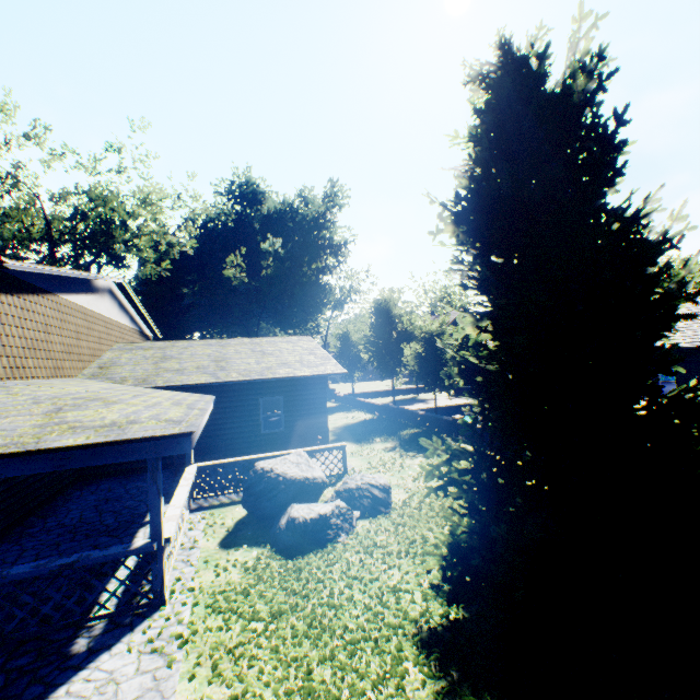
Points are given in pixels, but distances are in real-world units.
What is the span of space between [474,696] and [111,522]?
966cm

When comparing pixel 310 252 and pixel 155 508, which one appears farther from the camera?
pixel 310 252

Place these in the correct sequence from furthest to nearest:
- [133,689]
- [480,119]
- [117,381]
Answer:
[117,381]
[480,119]
[133,689]

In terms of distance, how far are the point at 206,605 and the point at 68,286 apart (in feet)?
43.4

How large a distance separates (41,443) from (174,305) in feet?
158

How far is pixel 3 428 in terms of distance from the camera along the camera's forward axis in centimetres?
574

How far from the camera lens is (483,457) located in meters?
4.79

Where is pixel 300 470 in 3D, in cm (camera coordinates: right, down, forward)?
(-131, 318, 922)

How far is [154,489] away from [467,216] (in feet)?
23.9

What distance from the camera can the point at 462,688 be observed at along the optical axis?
4.11 metres

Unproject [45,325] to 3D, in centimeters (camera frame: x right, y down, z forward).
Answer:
(-1010, -82, 1161)

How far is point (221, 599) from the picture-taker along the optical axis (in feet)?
19.3

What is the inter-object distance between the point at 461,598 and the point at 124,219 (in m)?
38.3

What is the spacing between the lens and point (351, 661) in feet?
14.8

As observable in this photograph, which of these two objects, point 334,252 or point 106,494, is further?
point 334,252

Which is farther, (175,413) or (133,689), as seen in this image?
(175,413)

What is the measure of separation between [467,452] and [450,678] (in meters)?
2.80

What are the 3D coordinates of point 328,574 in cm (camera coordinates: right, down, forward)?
(-40, 417, 649)

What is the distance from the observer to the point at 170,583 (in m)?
6.54

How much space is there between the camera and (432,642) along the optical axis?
15.4 ft

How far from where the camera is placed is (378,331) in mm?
25547

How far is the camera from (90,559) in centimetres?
553

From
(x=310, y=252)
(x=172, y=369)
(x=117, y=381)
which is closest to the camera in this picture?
(x=117, y=381)
